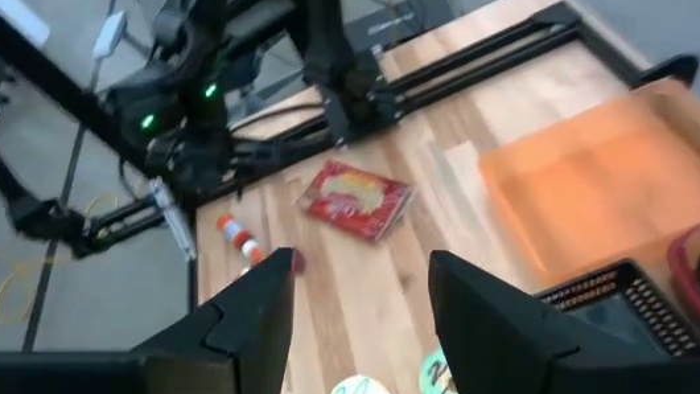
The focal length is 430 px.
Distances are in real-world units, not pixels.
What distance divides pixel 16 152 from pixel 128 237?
3195 millimetres

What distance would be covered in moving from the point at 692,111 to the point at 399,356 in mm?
466

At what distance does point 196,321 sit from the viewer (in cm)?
6.7

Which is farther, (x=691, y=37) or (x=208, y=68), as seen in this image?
(x=691, y=37)

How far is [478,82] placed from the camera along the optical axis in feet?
2.431

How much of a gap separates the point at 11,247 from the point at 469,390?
10.469 feet

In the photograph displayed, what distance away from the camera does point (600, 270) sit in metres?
0.467

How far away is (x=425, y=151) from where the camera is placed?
27.60 inches

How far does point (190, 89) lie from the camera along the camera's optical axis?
1.587 ft

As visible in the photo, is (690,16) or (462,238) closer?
(462,238)

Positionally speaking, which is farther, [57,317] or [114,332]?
[57,317]

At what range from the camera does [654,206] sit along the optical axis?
0.536 m

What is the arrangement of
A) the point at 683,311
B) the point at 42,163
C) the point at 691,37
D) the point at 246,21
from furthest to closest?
the point at 42,163
the point at 691,37
the point at 246,21
the point at 683,311

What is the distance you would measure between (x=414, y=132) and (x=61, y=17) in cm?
477.4

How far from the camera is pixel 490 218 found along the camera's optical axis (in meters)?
0.600

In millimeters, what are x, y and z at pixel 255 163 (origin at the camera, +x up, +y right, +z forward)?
(47, -131, 587)

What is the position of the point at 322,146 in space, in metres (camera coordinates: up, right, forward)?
(0.092, -0.050, 0.771)

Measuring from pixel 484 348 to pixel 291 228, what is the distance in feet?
2.109

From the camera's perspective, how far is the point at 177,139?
0.528 m

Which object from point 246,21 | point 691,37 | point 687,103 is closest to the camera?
point 687,103

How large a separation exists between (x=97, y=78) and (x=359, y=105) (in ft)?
10.973

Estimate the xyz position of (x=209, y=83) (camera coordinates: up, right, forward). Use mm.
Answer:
(132, -165, 492)

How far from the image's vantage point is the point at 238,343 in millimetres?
63
